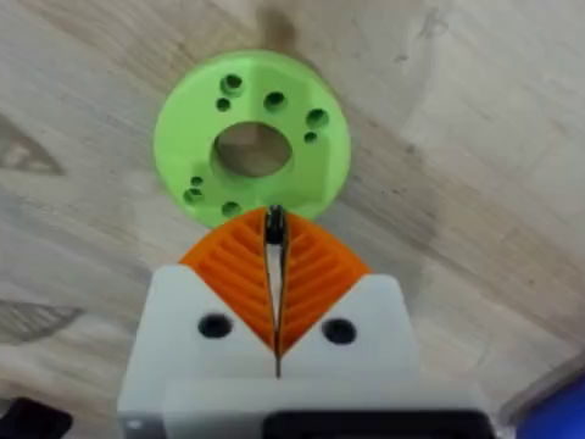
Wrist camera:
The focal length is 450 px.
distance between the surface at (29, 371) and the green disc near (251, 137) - 0.250m
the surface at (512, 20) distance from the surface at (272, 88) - 0.102m
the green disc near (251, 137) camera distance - 0.209m
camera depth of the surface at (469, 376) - 0.330m
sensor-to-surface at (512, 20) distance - 0.186m
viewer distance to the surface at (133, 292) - 0.271m
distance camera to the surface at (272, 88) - 0.183m
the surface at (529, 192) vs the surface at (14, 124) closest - the surface at (14, 124)
